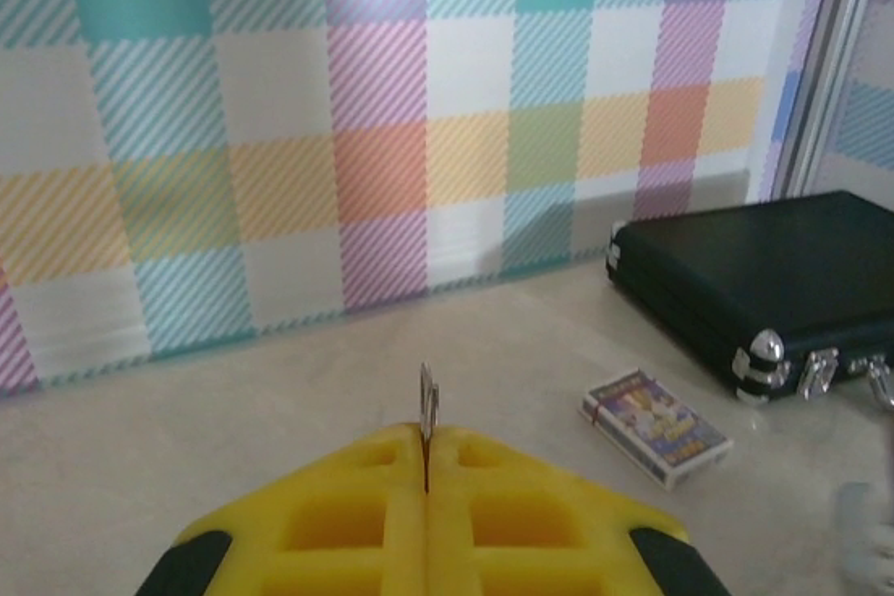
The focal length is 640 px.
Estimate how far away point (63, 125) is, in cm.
45.3
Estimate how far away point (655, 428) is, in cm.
43.5
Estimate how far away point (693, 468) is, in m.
0.409
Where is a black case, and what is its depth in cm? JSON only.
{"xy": [792, 293], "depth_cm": 49.9}
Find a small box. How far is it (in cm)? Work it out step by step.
Location: (651, 426)
Edges: (601, 385), (701, 467)
Span in pixels = sqrt((701 - 601)^2 + (467 - 385)^2) = 129 px
Real span: about 8.6 cm
Distance = focal length * real span / span in pixels = 640 * 8.6 / 129 = 42.7 cm
